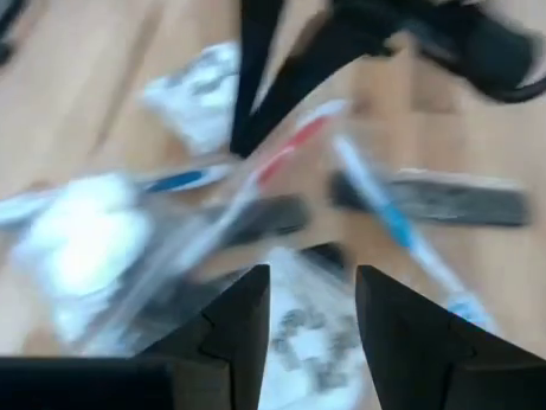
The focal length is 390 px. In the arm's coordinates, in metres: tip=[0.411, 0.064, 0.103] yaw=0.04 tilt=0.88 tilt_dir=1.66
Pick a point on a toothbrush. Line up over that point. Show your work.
Toothbrush: at (462, 303)
Spot straight below the gripper: (310, 341)
Error right in the picture ≈ 0.086 m
Error up in the picture ≈ 0.026 m
Picture right, in the arm's axes = (cos(yaw), sin(yaw)) = (cos(0.04), sin(0.04)) = (0.999, 0.040)
Picture up, in the arm's axes = (-sin(yaw), cos(yaw)) = (-0.040, 0.999)
Move = error right × picture right + error up × picture up = 0.086 × (0.999, 0.040) + 0.026 × (-0.040, 0.999) = (0.085, 0.029) m
New position = tip + move = (0.411, 0.064) + (0.085, 0.029) = (0.496, 0.093) m
Length of the move = √(0.085² + 0.029²) = 0.090 m
Lined up before moving (within 0.02 m)? 0.090 ≥ 0.02, so no
